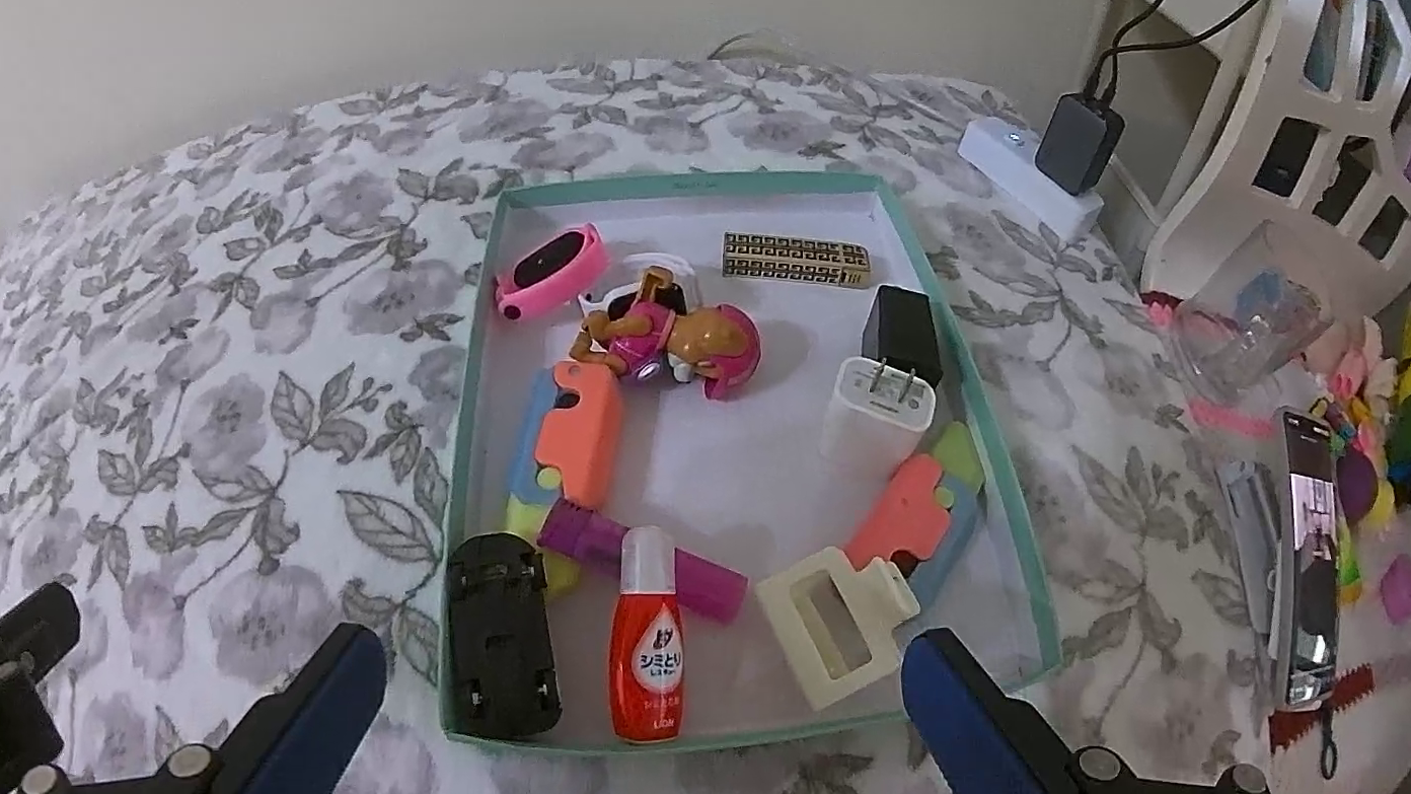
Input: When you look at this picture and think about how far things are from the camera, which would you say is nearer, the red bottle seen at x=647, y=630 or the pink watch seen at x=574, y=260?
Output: When the red bottle seen at x=647, y=630 and the pink watch seen at x=574, y=260 are compared by distance to the camera, the closer is the red bottle.
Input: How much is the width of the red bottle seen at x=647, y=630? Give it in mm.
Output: The red bottle seen at x=647, y=630 is roughly 24 mm across.
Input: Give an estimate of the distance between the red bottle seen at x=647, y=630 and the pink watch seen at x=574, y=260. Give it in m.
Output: The direct distance between the red bottle seen at x=647, y=630 and the pink watch seen at x=574, y=260 works out to 0.202 m.
